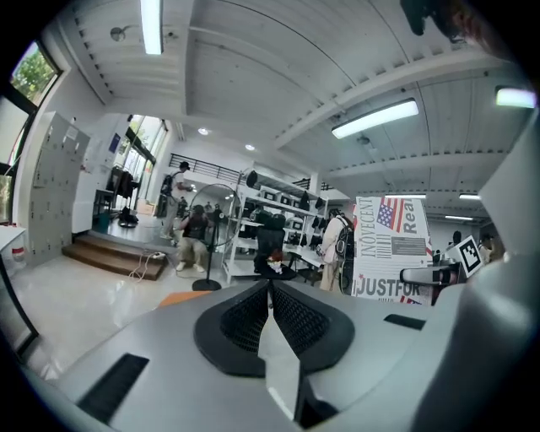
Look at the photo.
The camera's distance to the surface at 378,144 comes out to 5.9 ft.
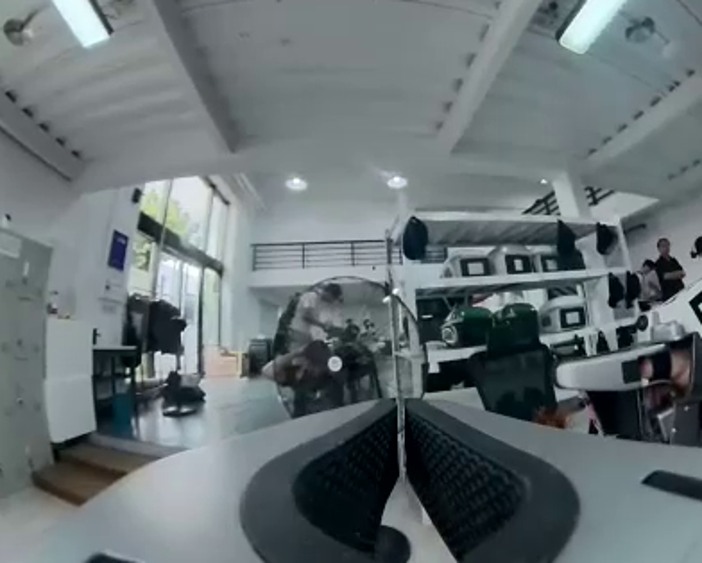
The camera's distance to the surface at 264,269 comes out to 26.4 ft.
